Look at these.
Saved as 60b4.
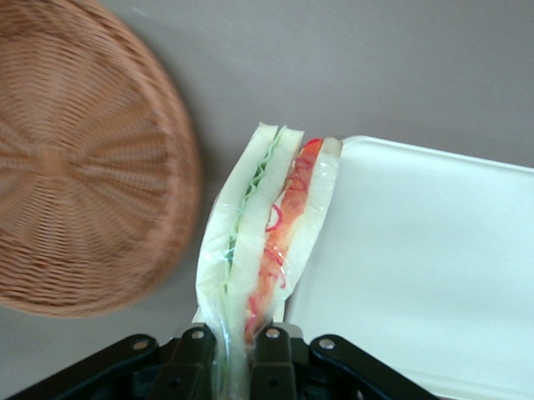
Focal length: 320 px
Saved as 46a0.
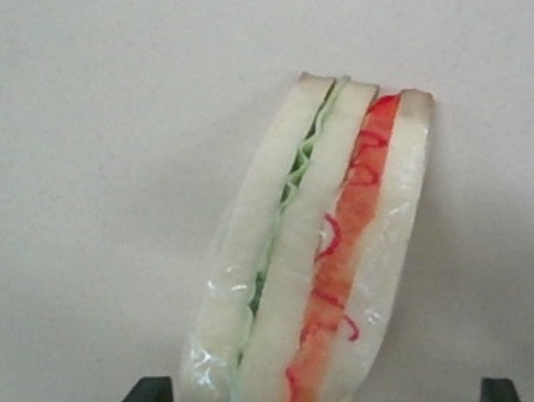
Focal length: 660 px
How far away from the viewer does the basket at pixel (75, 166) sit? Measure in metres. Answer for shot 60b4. 0.307m.
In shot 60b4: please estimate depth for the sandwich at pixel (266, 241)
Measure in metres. 0.138m.
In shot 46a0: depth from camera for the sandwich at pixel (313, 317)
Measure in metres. 0.172m.
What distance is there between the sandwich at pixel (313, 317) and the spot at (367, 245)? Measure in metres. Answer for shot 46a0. 0.026m.
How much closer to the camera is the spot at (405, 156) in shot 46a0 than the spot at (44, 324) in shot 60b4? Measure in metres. 0.188m.
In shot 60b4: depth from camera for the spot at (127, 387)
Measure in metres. 0.103m.
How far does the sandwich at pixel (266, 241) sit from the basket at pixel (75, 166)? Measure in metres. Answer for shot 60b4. 0.255m.
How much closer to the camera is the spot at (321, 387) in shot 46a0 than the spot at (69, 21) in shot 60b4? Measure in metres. 0.081m.
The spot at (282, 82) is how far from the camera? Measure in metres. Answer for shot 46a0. 0.227m.
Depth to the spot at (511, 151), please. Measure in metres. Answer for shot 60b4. 0.290m.
